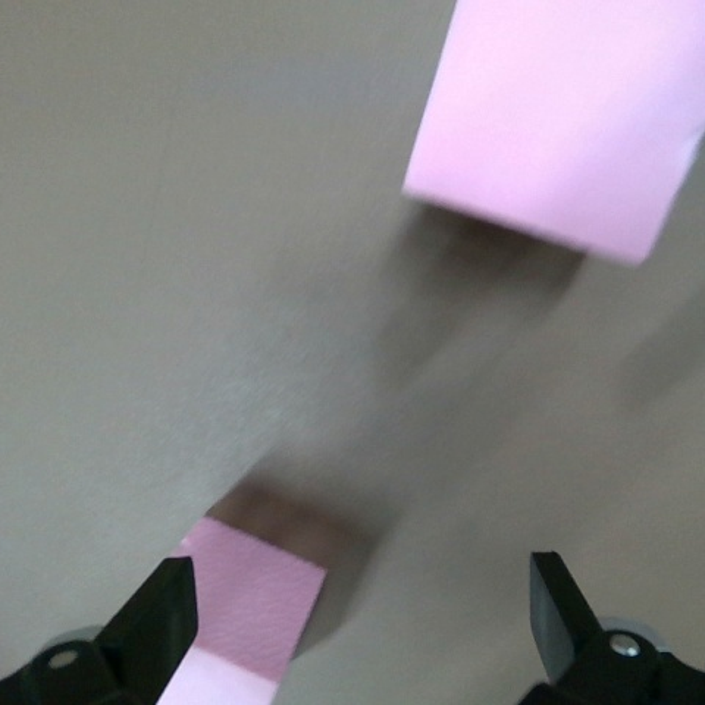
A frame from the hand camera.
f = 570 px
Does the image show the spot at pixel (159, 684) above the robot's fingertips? no
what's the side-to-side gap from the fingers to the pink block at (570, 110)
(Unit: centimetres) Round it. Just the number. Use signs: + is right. 5
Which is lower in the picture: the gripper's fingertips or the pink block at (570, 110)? the gripper's fingertips
